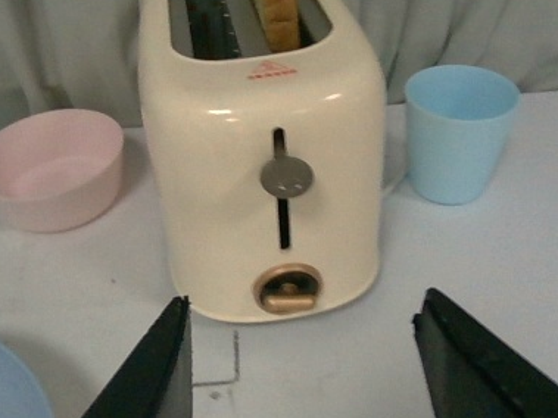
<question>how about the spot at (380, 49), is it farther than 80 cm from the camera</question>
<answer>no</answer>
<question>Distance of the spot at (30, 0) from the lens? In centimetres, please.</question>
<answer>44.6 cm.</answer>
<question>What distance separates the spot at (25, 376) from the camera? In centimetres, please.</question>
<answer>Somewhere near 31.5 cm.</answer>
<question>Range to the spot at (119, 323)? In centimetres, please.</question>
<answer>It's 37.6 cm away.</answer>
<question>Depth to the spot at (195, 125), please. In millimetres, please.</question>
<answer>Roughly 275 mm from the viewpoint.</answer>
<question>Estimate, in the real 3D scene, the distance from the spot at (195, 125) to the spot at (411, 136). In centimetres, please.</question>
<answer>Close to 21.6 cm.</answer>
